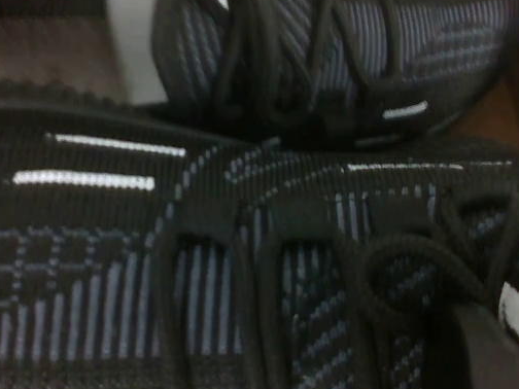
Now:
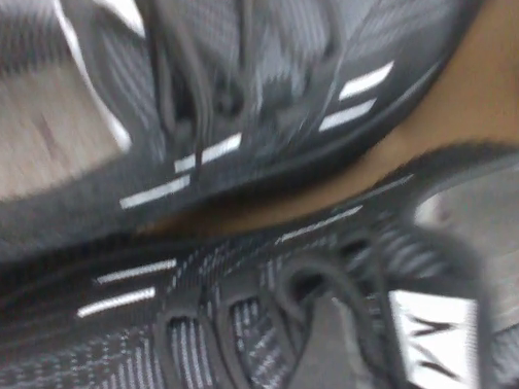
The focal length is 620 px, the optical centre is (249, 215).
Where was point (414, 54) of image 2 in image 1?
[447, 100]
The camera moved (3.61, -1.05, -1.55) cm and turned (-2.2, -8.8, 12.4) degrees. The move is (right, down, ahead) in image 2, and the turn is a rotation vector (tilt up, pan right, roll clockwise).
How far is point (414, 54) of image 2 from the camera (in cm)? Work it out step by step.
Same point in image 1: (447, 100)
Lens distortion: small
Without the rotation = (447, 100) rotated by (2.2, 8.8, -12.4) degrees = (525, 14)
Shift in x = 525 - 414 = 111 px
Pixels from centre = 525 - 249 = 276 px
Depth = (focal length · move right - pixels from centre · move ahead) / shift = (620 · 3.61 - 276 · (-1.55)) / 111 = (2238.2 - (-427.8)) / 111 = 2666 / 111 = 24.0 cm
